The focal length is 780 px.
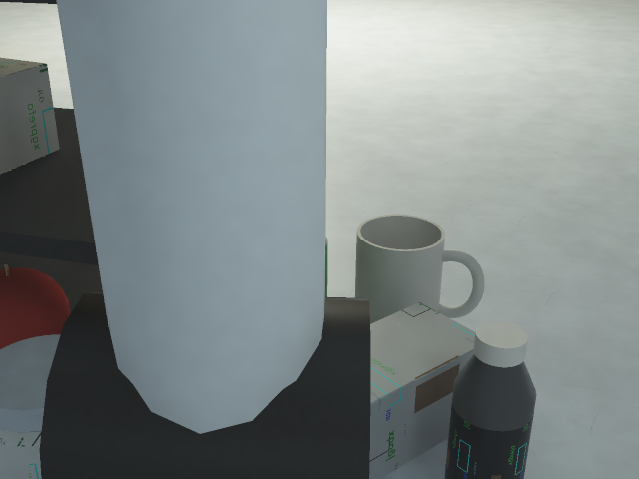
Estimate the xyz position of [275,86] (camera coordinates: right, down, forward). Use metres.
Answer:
(-0.013, -0.044, 0.225)

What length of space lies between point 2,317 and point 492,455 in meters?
0.362

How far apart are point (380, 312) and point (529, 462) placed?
17.6 centimetres

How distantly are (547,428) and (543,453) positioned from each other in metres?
0.029

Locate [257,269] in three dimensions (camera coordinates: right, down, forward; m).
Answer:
(-0.020, 0.010, 0.250)

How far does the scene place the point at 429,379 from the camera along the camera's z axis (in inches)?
20.83

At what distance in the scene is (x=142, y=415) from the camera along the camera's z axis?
0.916 feet

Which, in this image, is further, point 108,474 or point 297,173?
point 108,474

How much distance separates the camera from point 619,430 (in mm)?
583

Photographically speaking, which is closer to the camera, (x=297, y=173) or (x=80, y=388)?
(x=297, y=173)

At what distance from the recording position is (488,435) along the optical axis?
1.527ft

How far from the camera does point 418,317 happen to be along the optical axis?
0.590m

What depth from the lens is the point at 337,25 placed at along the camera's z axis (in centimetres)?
204.4

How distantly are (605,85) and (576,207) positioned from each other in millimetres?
623

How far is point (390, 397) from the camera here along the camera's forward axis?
507 millimetres

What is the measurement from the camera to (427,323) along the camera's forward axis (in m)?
0.583

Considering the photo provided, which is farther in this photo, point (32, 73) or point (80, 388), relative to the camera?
point (32, 73)
